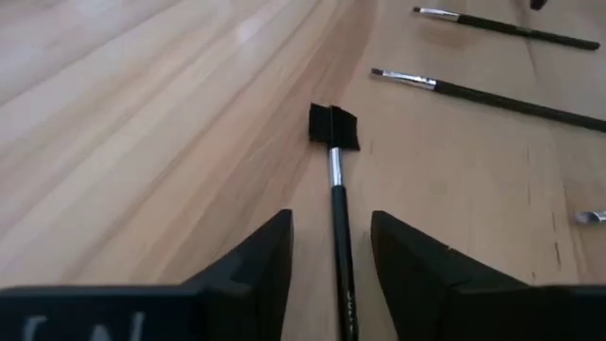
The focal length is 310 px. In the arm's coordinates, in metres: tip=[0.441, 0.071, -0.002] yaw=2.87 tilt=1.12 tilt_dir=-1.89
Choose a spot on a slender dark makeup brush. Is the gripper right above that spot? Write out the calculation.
Slender dark makeup brush: at (339, 218)
Where the gripper would land: (333, 228)
Error right in the image ≈ 0.003 m
Error up in the image ≈ 0.005 m
Image right, in the arm's axes = (cos(yaw), sin(yaw)) = (cos(2.87), sin(2.87)) = (-0.963, 0.268)
Image up, in the arm's axes = (-sin(yaw), cos(yaw)) = (-0.268, -0.963)
Move = error right · image right + error up · image up = 0.003 · (-0.963, 0.268) + 0.005 · (-0.268, -0.963) = (-0.004, -0.004) m
Goal = tip + move = (0.441, 0.071) + (-0.004, -0.004) = (0.437, 0.067) m
Distance to move = √((-0.004)² + (-0.004)²) = 0.006 m
Lined up (within 0.02 m)? 0.006 < 0.02, so yes
